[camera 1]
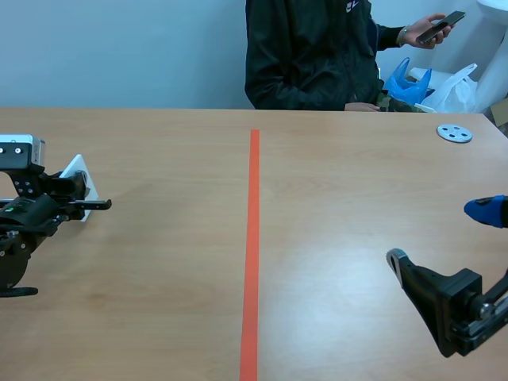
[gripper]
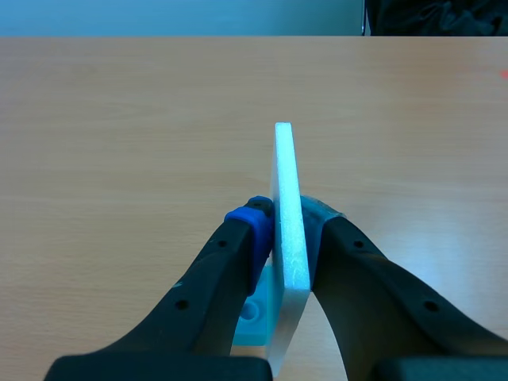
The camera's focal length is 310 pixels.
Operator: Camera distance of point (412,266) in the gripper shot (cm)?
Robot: 19
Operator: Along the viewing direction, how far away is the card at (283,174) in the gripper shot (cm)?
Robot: 11
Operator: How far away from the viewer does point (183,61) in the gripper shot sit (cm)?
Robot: 36
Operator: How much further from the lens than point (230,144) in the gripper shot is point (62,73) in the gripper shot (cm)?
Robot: 9
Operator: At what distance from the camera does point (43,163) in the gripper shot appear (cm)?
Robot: 26
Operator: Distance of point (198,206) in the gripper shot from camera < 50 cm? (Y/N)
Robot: Y
